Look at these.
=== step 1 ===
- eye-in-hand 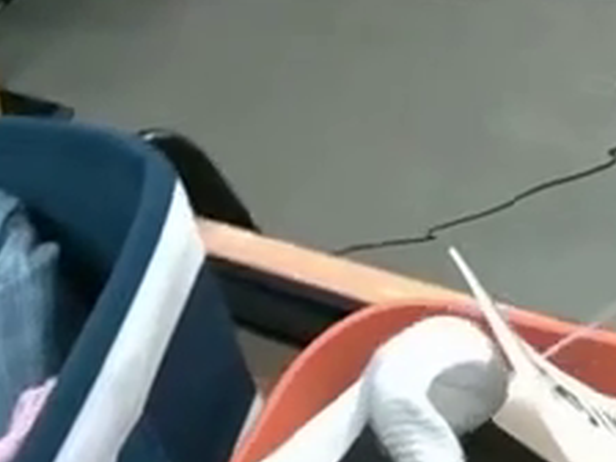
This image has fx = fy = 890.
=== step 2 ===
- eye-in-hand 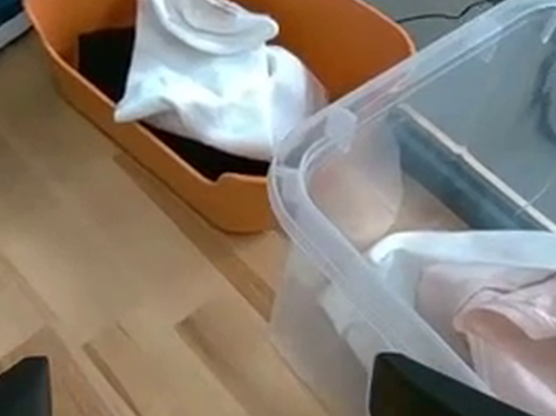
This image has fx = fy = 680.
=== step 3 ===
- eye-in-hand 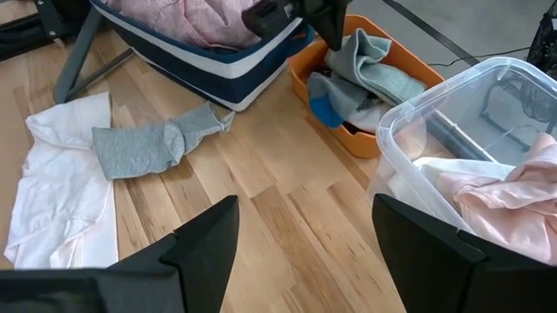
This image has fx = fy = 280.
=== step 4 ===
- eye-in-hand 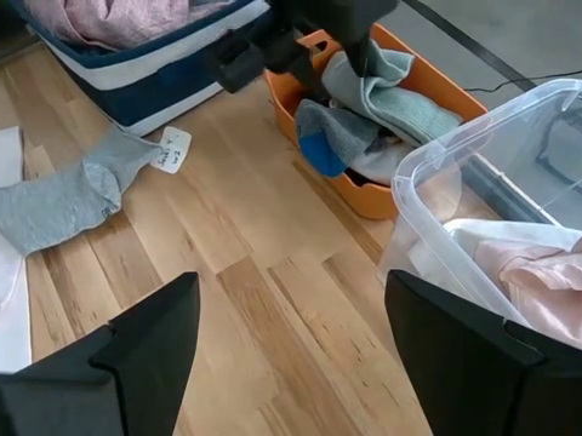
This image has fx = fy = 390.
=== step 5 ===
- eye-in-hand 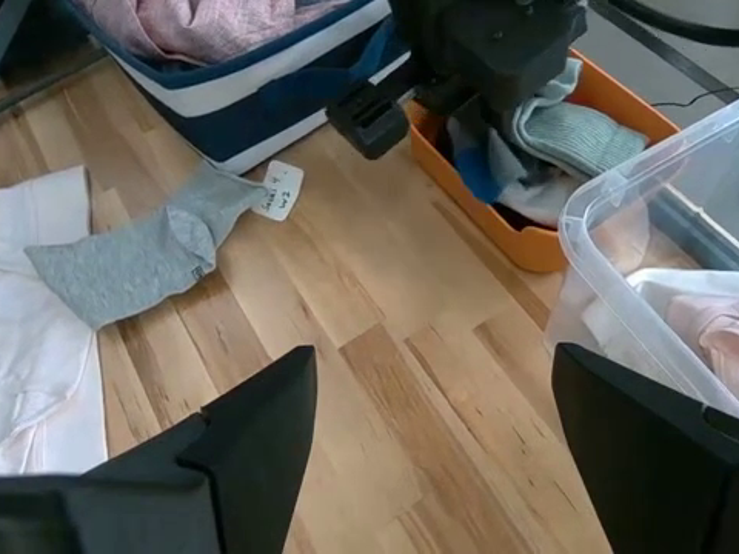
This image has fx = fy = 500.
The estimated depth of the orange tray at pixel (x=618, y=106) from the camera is thirty-eight centimetres.
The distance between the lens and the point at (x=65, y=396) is thirty-seven centimetres.
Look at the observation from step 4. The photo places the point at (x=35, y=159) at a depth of forty-two centimetres.
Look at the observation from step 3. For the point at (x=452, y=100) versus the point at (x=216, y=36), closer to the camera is the point at (x=452, y=100).
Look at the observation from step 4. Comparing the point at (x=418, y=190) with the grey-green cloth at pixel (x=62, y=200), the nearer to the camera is the point at (x=418, y=190).
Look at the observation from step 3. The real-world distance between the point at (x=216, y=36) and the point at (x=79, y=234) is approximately thirty centimetres.
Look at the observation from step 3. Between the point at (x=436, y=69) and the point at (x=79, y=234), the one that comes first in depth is the point at (x=79, y=234).
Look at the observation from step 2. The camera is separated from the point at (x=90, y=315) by thirty-six centimetres.
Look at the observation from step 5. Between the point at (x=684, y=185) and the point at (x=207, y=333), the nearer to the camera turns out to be the point at (x=684, y=185).
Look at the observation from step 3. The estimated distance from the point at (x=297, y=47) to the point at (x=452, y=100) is twenty-three centimetres.
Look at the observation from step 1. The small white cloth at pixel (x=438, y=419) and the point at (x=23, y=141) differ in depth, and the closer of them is the small white cloth at pixel (x=438, y=419).
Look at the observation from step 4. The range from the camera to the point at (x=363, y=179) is forty centimetres.
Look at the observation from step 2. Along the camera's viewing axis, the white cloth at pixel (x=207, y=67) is thirty-nine centimetres out.
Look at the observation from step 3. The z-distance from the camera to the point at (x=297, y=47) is forty-two centimetres.
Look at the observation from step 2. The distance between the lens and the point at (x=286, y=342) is thirty-six centimetres.
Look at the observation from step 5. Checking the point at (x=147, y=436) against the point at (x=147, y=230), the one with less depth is the point at (x=147, y=436).
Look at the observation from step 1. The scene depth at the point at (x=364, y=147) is one hundred seventy-six centimetres.
